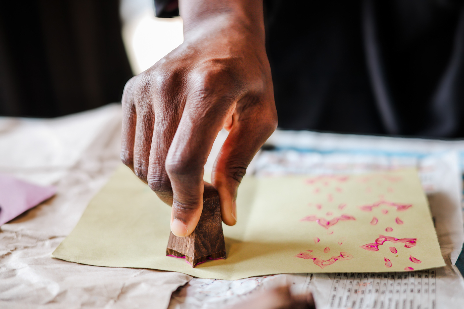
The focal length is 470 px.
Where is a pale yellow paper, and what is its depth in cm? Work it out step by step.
Location: (264, 228)
Opposite edges: (55, 250), (431, 222)
Apparent span = sqrt((431 - 55)^2 + (250 - 222)^2) = 377 px
Real span: about 23.9 cm
Depth = focal length * real span / apparent span = 470 * 23.9 / 377 = 29.8 cm
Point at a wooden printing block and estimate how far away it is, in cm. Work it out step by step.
Location: (202, 233)
Opposite edges: (188, 262), (217, 192)
Apparent span = sqrt((217 - 188)^2 + (262 - 192)^2) = 76 px
Real span: about 4.3 cm
Depth = focal length * real span / apparent span = 470 * 4.3 / 76 = 26.6 cm
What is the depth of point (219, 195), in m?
0.272
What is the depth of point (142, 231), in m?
0.297
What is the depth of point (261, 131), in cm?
27.9
